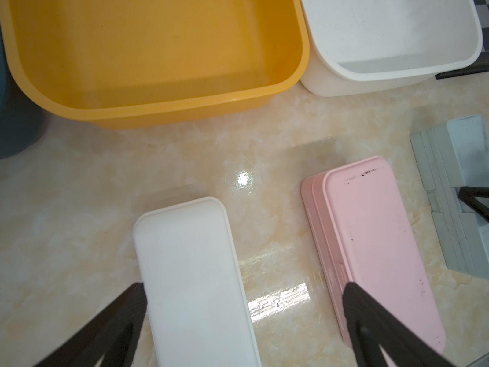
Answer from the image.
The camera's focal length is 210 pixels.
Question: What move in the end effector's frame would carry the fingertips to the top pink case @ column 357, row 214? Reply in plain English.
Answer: The TCP reaches the top pink case @ column 357, row 214 after a tool-frame translation of 111 mm right, 34 mm down and 105 mm forward.

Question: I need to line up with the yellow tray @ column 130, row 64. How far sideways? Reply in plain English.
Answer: The side-to-side move that centers the gripper on the yellow tray is 129 mm left.

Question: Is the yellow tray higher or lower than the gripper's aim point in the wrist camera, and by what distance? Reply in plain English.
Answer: In the wrist view, the vertical jog that puts the tool tip in line with the yellow tray is 91 mm up.

